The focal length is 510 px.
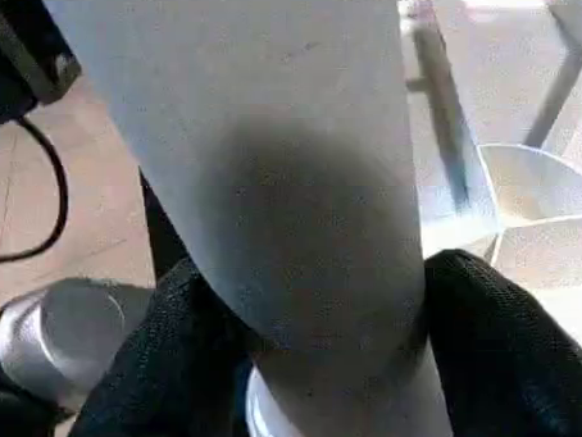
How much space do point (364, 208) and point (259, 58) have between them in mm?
26

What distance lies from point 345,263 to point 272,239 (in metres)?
0.012

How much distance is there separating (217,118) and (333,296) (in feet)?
0.112

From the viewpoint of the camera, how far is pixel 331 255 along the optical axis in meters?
0.074

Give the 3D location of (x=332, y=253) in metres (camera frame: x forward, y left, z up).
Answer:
(0.074, -0.006, -0.005)

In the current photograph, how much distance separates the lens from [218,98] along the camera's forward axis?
0.059 meters

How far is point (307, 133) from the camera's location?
0.205 ft

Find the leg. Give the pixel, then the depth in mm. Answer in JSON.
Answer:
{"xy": [267, 150], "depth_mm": 63}

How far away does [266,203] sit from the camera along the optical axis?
0.223 feet

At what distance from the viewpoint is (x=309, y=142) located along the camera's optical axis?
0.063 meters

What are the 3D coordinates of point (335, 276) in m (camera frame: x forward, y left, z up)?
(0.076, -0.007, -0.009)

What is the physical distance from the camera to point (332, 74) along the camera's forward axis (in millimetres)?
60

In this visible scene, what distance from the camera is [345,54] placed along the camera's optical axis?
0.059m

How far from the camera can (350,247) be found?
0.243 ft
